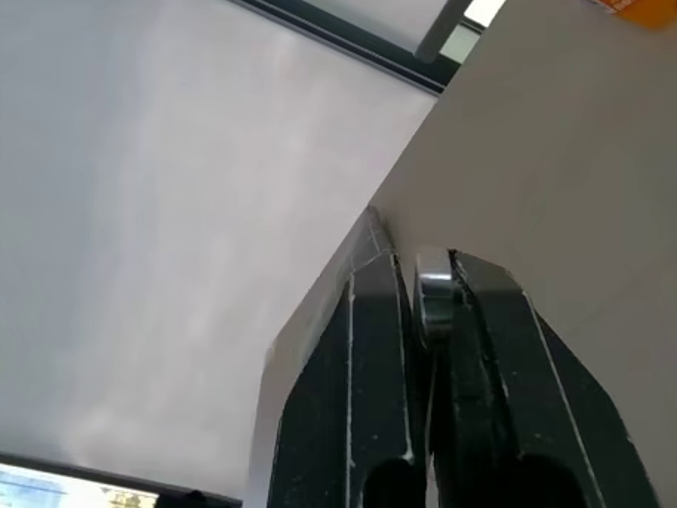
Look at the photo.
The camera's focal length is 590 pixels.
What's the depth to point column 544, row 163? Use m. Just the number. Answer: 0.416
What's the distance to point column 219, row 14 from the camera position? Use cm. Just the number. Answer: 79.3
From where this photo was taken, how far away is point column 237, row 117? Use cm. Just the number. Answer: 90.0
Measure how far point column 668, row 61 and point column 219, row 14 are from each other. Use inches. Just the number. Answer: 24.4
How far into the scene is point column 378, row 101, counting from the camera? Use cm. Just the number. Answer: 86.9
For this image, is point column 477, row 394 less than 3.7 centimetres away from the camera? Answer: no
